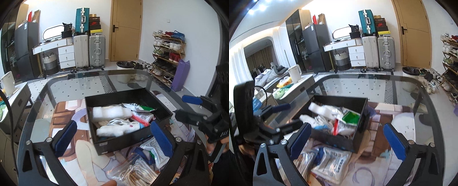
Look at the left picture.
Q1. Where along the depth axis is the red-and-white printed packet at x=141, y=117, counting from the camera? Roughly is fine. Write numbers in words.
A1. Eight inches.

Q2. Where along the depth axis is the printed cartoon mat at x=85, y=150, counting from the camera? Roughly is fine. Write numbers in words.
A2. Six inches.

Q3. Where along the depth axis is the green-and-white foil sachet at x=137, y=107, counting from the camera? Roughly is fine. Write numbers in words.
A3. Eight inches.

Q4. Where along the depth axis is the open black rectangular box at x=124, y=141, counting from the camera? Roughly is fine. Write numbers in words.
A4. Six inches.

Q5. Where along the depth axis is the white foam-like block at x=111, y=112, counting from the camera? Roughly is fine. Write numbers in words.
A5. Seven inches.

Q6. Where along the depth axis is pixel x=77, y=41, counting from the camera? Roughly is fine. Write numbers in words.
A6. Fifty-four inches.

